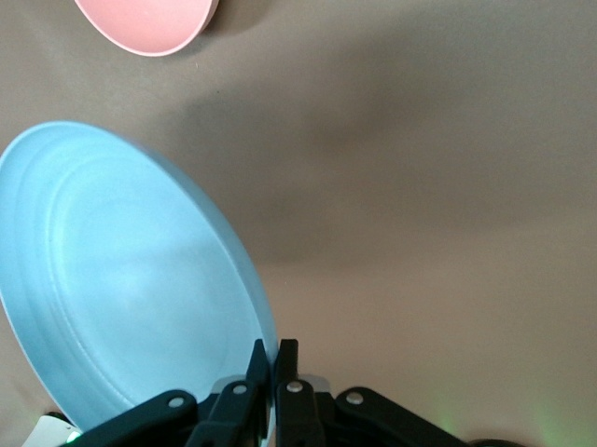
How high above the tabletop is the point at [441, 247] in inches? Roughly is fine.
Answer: 0 inches
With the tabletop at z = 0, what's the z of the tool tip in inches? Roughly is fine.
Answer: 9 inches
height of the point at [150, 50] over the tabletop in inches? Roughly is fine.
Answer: 2 inches
